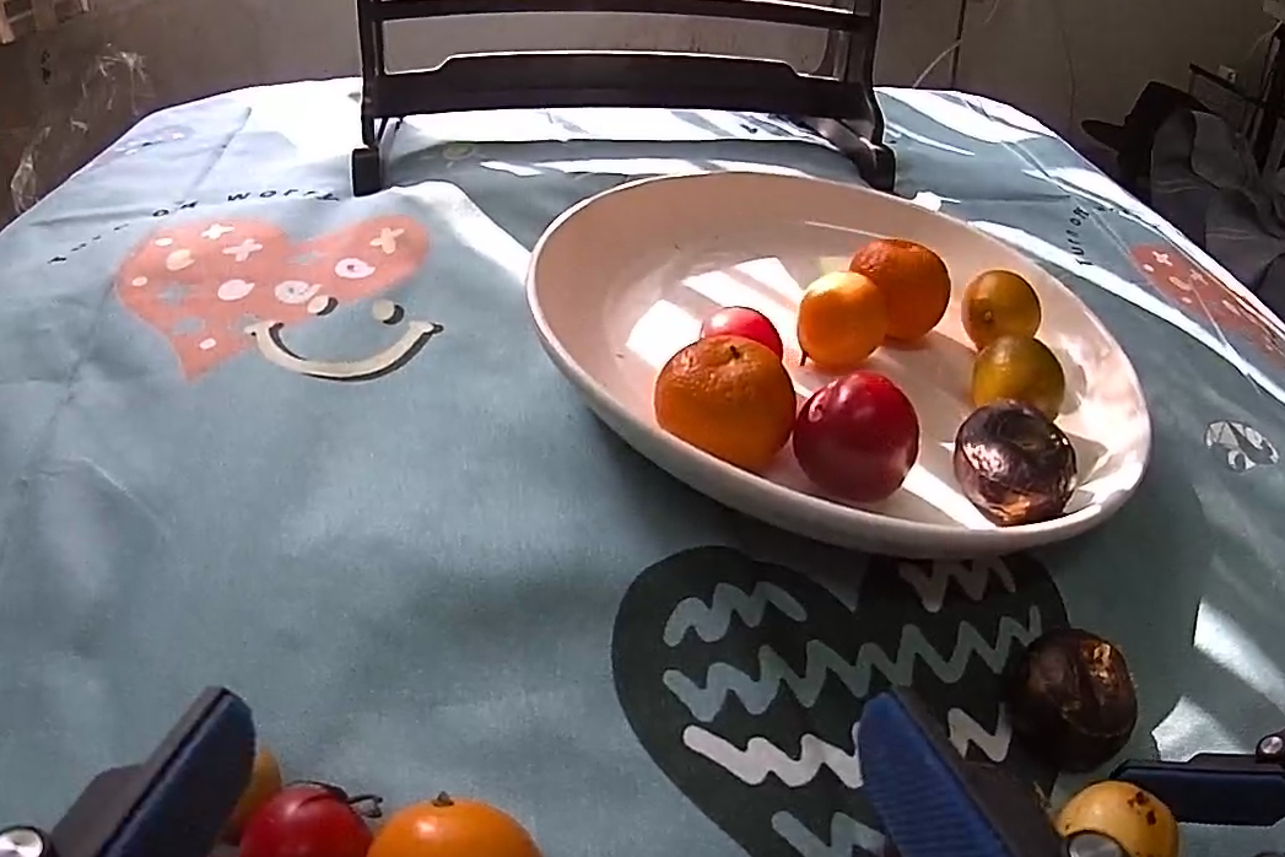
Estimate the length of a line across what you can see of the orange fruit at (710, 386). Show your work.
Real size: about 4.3 cm
Endpoints: (664, 364), (791, 426)
Size in the image = sqrt((791 - 664)^2 + (426 - 364)^2) = 141 px
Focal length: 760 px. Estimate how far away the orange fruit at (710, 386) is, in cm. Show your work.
Distance from the camera = focal length * real size / size in the image = 760 * 4.3 / 141 = 23.2 cm
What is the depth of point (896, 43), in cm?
95.0
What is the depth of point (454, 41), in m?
0.963
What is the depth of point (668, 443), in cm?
20.3
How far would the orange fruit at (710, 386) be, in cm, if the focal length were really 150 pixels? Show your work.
Distance from the camera = focal length * real size / size in the image = 150 * 4.3 / 141 = 4.6 cm
